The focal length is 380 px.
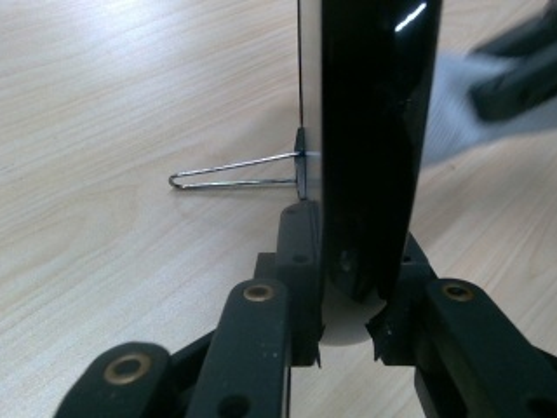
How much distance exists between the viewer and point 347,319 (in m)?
0.077

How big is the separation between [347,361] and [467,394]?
0.427 ft

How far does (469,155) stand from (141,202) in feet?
0.697

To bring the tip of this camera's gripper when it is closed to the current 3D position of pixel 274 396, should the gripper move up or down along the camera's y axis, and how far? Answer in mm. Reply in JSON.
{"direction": "down", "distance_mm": 19}

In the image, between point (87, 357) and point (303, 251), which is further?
point (87, 357)

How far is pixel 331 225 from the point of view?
0.064 m

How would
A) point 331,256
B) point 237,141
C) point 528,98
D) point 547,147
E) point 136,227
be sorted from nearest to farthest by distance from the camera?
point 331,256 → point 528,98 → point 136,227 → point 237,141 → point 547,147

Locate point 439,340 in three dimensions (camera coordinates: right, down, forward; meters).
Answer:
(0.029, 0.023, 0.065)

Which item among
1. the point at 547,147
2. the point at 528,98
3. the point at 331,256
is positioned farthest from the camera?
the point at 547,147

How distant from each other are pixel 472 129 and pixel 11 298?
0.214 m

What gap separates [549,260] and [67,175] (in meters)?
0.282

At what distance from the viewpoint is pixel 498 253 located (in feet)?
0.713

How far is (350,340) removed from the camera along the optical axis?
0.081 metres

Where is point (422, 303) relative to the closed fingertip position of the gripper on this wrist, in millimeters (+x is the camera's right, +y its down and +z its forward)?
(12, 13, -37)

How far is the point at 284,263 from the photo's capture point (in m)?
0.083

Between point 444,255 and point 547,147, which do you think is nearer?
point 444,255

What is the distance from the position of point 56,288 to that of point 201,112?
127mm

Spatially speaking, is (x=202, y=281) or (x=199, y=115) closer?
(x=202, y=281)

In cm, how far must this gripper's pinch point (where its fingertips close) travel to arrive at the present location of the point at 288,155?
12.3

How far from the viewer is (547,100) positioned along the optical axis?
0.146 meters

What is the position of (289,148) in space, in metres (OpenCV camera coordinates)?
(0.007, -0.037, 0.234)

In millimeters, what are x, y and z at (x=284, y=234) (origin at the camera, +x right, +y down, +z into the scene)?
(2, 6, 96)

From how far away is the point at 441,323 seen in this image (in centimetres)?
6.5

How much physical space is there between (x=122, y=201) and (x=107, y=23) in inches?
5.73

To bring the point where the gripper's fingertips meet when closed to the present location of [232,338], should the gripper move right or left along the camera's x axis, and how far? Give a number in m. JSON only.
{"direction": "left", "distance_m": 0.024}

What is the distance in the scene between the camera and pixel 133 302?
17.9 cm

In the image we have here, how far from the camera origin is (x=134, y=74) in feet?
0.811
